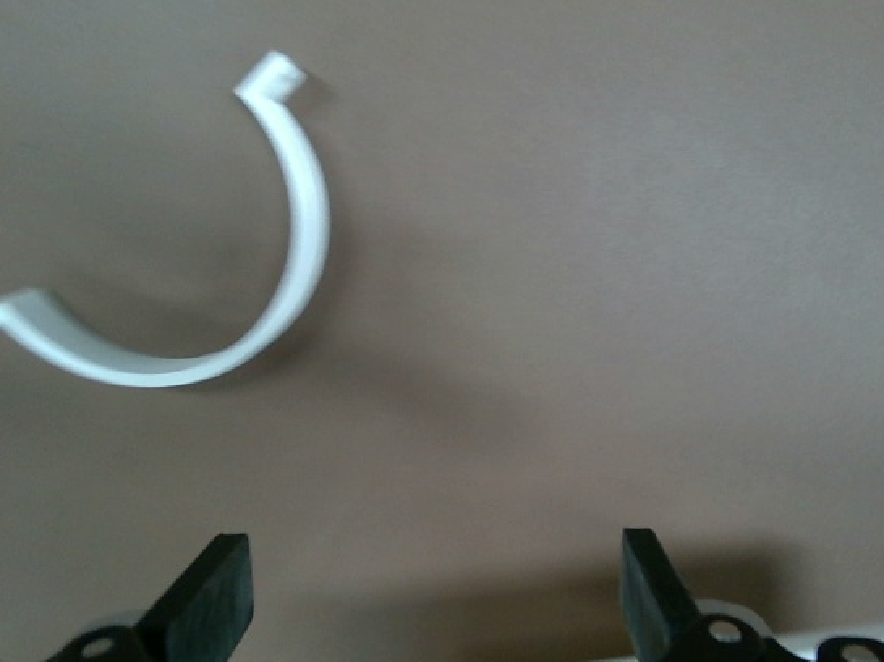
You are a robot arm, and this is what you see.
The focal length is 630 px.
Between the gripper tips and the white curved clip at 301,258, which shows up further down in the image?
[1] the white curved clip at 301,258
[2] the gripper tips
[2]
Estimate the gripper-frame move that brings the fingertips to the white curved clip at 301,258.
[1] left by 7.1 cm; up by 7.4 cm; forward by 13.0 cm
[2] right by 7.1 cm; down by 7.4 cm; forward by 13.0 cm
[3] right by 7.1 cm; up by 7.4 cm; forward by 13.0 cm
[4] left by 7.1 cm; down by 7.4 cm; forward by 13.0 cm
[1]
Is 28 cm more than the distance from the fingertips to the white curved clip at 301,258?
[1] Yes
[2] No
[1]
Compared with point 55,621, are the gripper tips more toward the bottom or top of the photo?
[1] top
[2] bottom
[1]
